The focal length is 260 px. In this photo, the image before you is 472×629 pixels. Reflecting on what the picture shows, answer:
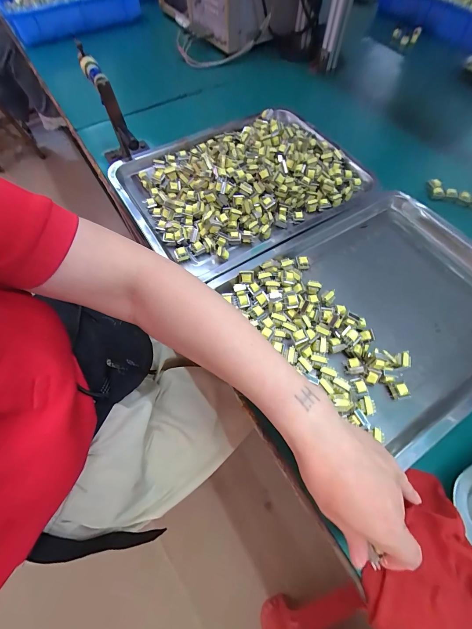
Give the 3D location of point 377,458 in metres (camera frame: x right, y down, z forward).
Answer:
(0.116, 0.119, 0.213)

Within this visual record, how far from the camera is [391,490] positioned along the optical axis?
0.200 metres

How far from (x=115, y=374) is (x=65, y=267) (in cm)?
21.0

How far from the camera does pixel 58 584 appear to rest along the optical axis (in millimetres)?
635

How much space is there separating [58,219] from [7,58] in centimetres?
181.7

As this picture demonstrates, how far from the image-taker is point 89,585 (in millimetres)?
652

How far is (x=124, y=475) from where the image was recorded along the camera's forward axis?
0.333 meters

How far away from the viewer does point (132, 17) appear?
780mm

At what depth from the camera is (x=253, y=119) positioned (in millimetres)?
518

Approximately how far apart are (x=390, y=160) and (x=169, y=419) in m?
1.167

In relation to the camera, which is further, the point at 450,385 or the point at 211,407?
the point at 211,407

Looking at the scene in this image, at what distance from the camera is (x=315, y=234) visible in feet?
1.291

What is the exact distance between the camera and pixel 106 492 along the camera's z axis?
32.2cm

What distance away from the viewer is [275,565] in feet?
2.622

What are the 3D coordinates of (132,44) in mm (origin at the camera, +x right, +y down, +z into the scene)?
(-318, -831, 797)

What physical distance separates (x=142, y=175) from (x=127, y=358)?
0.304 meters

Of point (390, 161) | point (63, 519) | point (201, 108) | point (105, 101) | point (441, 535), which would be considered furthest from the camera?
point (390, 161)

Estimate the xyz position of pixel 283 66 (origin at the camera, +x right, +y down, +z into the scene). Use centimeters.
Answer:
(12.4, -64.5, 67.3)

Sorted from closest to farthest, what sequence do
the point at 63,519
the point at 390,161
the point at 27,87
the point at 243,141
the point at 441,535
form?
the point at 441,535 < the point at 63,519 < the point at 243,141 < the point at 390,161 < the point at 27,87

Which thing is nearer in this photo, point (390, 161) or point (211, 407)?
point (211, 407)

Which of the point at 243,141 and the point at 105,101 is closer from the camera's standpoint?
the point at 105,101

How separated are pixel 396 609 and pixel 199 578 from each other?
0.704 m

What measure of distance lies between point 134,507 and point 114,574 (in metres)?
0.544
